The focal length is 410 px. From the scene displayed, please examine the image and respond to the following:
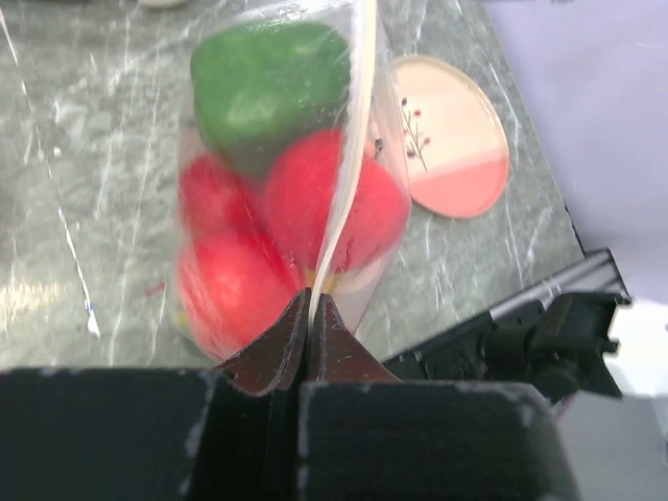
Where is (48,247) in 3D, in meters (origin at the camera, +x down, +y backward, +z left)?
(-0.004, -0.299, 0.210)

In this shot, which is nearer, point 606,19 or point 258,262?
point 258,262

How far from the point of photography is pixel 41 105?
318mm

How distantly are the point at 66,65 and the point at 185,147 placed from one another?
0.367ft

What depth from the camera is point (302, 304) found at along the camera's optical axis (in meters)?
0.13

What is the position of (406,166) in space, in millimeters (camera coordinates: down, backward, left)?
(-96, -452, -82)

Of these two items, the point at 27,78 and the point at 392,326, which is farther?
the point at 392,326

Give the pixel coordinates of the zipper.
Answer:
[353,146]

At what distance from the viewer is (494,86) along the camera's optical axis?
0.58m

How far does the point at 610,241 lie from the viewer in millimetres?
599

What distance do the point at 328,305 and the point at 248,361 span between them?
0.156ft

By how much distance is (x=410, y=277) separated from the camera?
17.26 inches

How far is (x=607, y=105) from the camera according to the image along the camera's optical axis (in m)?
0.55

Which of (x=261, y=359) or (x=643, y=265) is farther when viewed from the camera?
(x=643, y=265)

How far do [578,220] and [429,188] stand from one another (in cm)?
29.8

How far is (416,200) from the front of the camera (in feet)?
1.49

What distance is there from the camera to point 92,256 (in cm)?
31.1

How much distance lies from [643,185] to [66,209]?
0.67m
